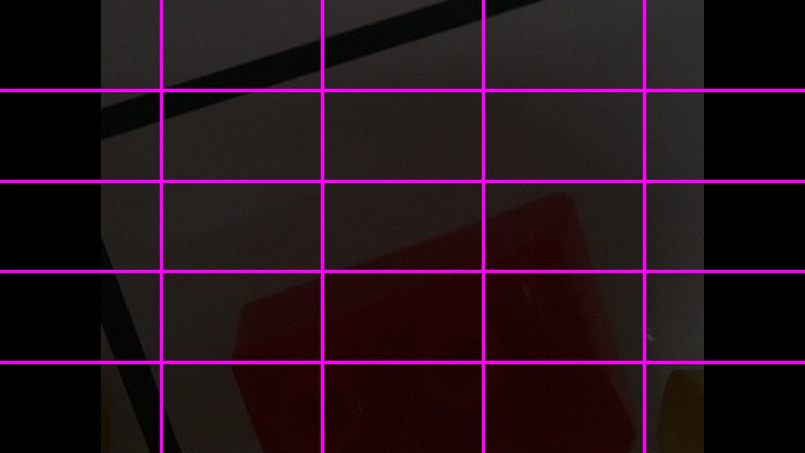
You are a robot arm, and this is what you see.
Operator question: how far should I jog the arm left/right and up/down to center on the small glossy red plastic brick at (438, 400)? Right by 0.006 metres, then up by 0.012 metres
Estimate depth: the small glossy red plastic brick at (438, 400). 0.078 metres
